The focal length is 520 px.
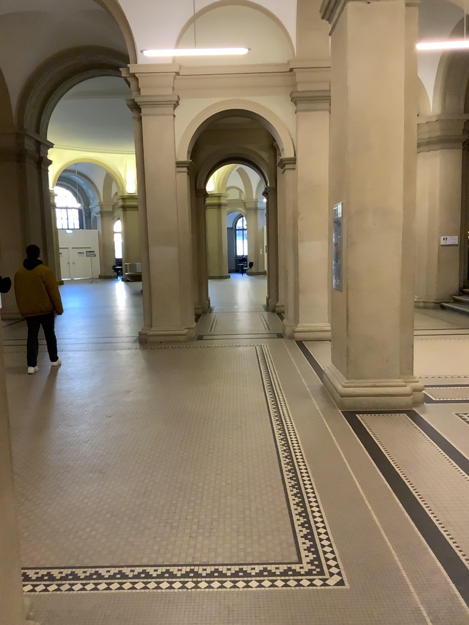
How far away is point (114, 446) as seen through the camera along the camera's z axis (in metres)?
4.29

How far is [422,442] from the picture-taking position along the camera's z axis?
4.24 m

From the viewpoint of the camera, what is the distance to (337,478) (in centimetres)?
363

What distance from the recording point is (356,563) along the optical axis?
266cm

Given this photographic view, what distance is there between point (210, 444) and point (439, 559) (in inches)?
80.6

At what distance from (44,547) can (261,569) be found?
1209 millimetres

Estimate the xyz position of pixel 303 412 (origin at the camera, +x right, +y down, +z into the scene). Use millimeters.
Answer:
(666, 1026, 4980)

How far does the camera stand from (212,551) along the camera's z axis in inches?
110

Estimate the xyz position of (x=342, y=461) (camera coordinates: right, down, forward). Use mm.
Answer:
(816, 1172, 3904)

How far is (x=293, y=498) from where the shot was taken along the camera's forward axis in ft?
11.1

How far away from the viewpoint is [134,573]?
2613mm

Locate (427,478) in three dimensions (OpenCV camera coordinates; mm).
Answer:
(1337, 1192, 3580)

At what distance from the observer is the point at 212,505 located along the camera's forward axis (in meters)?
3.29

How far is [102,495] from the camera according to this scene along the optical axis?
346cm
